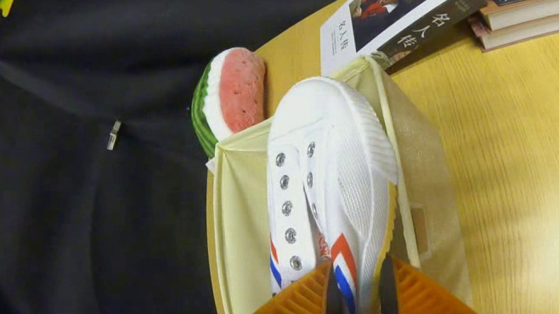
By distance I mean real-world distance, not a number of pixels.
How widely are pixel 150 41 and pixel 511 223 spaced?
93.0 centimetres

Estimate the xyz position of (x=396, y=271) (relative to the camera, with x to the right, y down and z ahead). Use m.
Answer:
(0.049, 0.061, 0.108)

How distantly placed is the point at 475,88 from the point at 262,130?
10.11 inches

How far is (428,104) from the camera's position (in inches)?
12.35

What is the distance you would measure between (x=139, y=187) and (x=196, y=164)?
0.279 metres

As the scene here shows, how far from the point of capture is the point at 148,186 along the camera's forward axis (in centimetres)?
97.5

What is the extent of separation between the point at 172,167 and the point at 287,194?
1.013 m

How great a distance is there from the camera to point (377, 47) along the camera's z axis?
0.992 ft

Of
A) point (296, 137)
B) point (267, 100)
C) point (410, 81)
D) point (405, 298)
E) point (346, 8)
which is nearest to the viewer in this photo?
point (405, 298)

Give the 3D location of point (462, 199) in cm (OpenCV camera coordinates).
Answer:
(19.6, 5.5, 25.3)

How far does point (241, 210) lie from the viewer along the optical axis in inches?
11.85

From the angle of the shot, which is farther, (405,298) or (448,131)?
(448,131)

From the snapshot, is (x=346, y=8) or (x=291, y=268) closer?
(x=291, y=268)

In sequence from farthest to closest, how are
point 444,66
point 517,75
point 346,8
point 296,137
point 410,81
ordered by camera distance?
point 346,8
point 410,81
point 444,66
point 517,75
point 296,137

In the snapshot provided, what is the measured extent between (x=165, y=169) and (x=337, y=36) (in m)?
0.884

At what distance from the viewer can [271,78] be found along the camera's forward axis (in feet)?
2.059

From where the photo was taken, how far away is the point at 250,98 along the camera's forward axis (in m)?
0.545

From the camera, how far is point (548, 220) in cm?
17.1

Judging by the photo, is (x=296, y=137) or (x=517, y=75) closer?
(x=296, y=137)

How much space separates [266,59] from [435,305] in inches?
27.67

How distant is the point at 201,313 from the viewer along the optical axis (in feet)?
2.826

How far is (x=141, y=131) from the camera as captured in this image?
1.015 m

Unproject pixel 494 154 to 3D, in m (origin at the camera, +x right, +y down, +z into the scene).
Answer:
(0.227, -0.003, 0.235)
